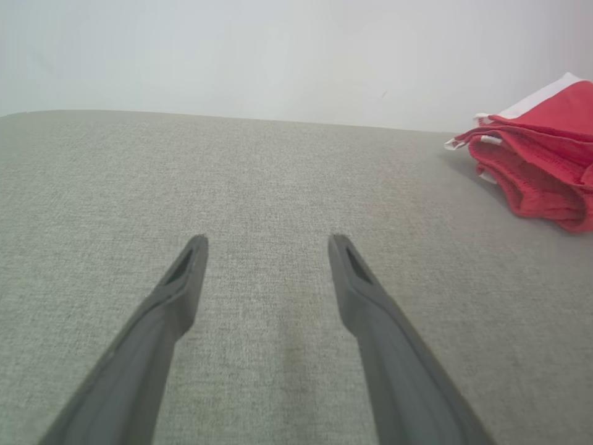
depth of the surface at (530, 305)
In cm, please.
Its depth is about 19.6 centimeters.

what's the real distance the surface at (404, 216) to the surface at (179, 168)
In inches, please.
The distance is about 7.5 inches.

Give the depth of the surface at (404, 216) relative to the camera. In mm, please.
Roughly 244 millimeters from the viewpoint.

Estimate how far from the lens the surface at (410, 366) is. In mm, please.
That's 64 millimeters.

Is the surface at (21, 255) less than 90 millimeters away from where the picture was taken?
No.

